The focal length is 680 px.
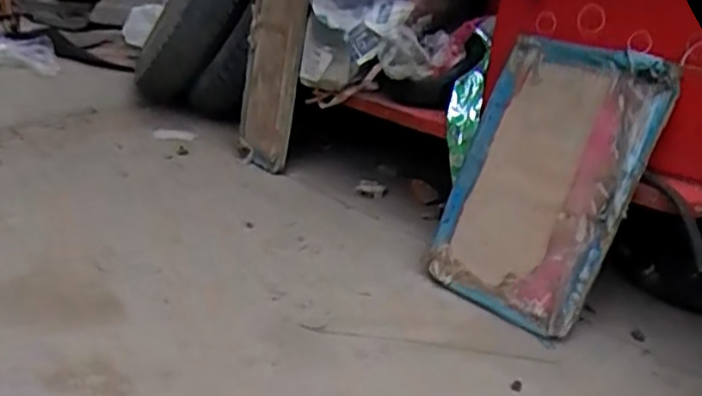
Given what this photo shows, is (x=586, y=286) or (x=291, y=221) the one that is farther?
(x=291, y=221)

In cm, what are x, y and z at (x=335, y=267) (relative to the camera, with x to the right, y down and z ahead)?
(-2.9, 12.5, 124.1)

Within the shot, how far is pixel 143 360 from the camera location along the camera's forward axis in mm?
969

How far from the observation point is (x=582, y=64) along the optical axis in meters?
1.06

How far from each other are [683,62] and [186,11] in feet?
4.70

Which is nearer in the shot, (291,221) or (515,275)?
(515,275)

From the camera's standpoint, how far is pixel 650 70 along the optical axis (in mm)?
992

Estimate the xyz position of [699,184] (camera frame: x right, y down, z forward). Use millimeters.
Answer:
(502, -19, 986)

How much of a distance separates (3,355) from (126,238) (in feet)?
1.04

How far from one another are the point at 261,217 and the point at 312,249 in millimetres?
205

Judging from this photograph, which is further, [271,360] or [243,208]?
[243,208]

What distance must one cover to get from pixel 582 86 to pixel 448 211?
31.1cm

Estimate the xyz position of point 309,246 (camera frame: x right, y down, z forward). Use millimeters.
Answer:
(-79, 92, 1303)

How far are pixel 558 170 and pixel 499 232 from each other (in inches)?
5.68

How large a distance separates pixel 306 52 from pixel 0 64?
1510 mm

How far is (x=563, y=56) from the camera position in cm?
107.4

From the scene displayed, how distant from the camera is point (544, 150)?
1.09m

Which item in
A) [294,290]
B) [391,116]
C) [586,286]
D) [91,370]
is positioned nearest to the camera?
[91,370]

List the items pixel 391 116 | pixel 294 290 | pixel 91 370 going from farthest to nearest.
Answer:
1. pixel 391 116
2. pixel 294 290
3. pixel 91 370

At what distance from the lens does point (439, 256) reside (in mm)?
1193

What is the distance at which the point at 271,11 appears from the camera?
1.54 meters

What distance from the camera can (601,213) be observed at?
1030 mm

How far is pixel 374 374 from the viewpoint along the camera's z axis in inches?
37.86
